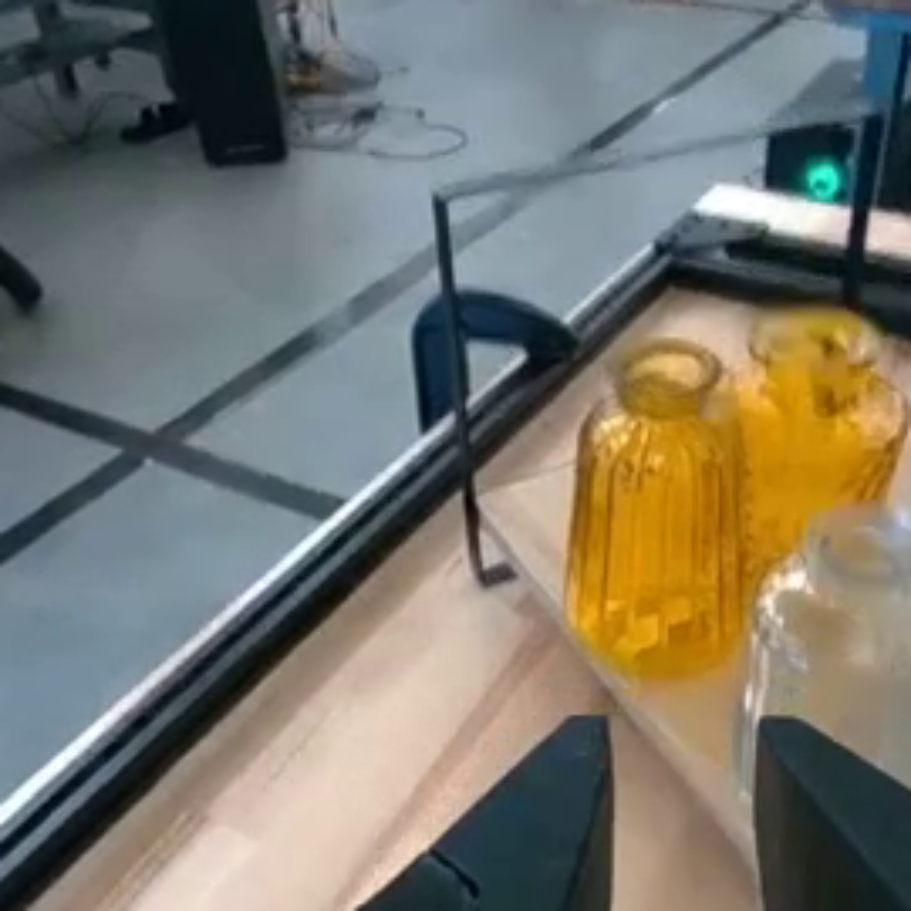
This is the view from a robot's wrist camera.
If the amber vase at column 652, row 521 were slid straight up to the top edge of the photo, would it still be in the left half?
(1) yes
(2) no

2

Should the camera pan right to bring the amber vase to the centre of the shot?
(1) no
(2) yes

2

